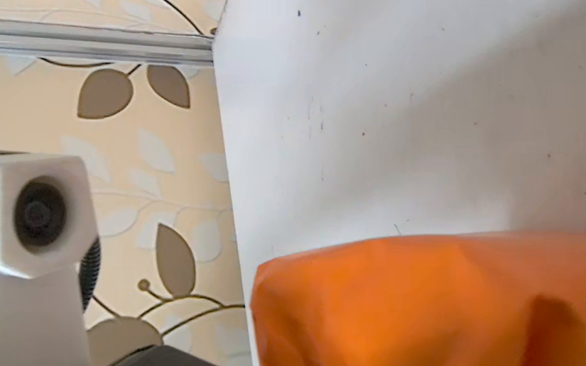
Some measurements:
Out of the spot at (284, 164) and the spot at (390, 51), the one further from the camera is the spot at (284, 164).
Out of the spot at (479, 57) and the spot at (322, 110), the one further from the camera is the spot at (322, 110).
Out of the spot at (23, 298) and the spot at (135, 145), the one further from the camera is the spot at (135, 145).
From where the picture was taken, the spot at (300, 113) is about 0.462 meters away.
